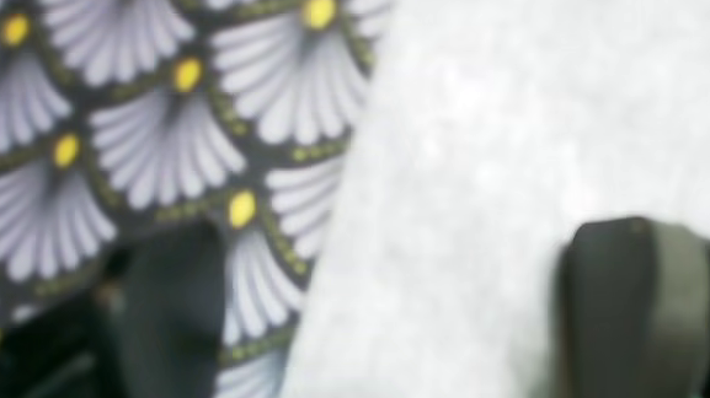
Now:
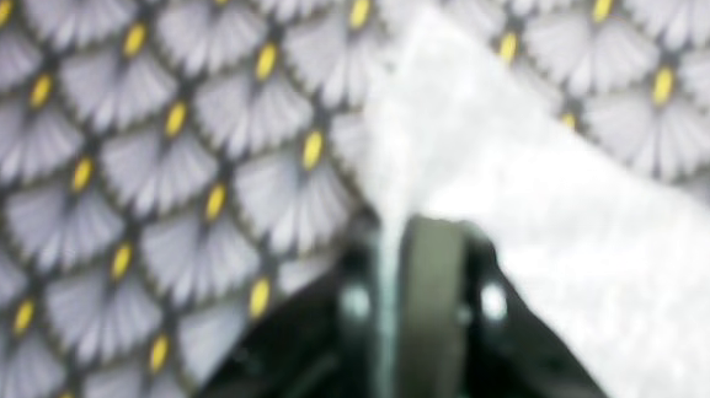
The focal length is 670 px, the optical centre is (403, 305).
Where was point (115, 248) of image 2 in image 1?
[59, 137]
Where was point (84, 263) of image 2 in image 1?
[19, 154]
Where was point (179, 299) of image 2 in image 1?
[141, 204]
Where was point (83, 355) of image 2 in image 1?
[18, 273]
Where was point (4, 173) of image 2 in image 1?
out of view
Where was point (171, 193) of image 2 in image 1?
[132, 66]
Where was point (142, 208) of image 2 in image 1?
[94, 85]
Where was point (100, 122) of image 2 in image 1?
out of view
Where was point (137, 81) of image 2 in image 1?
out of view
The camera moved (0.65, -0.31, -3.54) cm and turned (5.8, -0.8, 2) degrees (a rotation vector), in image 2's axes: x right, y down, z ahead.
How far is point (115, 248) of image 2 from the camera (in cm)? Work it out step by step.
Match in image 1: (59, 137)
Lens distortion: small
With the camera's turn undone = (59, 137) rotated by (-5.8, 0.8, -2) degrees = (73, 220)
Disparity in x = 73 - 115 = -42 px
Pixels from centre = 73 - 403 = -330 px
Depth = (focal length * move right - pixels from centre * move ahead) / disparity = (670 * 0.65 - (-330) * (-3.54)) / (-42) = (435.5 - 1168.2) / (-42) = -732.7 / (-42) = 17.4 cm
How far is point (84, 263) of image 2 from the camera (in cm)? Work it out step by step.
Match in image 1: (19, 154)
Lens distortion: small
With the camera's turn undone = (19, 154) rotated by (-5.8, 0.8, -2) degrees = (34, 238)
Disparity in x = 34 - 84 = -50 px
Pixels from centre = 34 - 403 = -369 px
Depth = (focal length * move right - pixels from centre * move ahead) / disparity = (670 * 0.65 - (-369) * (-3.54)) / (-50) = (435.5 - 1306.26) / (-50) = -870.76 / (-50) = 17.4 cm
